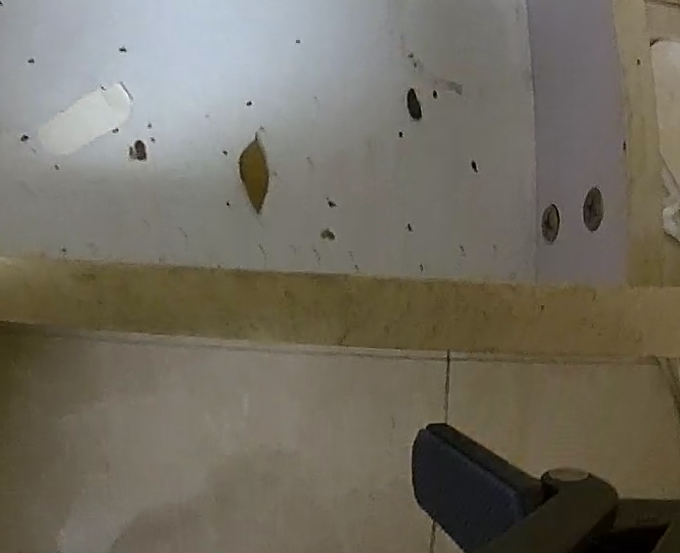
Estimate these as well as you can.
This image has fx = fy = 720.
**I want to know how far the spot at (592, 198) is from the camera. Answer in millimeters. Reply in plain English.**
Looking through the camera, the spot at (592, 198) is about 212 mm away.

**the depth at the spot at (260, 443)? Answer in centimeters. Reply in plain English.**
The estimated depth of the spot at (260, 443) from the camera is 33 cm.

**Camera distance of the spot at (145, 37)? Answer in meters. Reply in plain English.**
Looking through the camera, the spot at (145, 37) is about 0.24 m away.

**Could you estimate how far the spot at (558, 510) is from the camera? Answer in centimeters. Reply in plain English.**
In camera coordinates, the spot at (558, 510) has a depth of 9 cm.

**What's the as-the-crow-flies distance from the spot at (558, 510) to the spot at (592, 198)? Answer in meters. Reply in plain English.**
The 3D distance between the spot at (558, 510) and the spot at (592, 198) comes to 0.14 m.

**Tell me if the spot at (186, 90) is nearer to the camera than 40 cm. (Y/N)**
Y

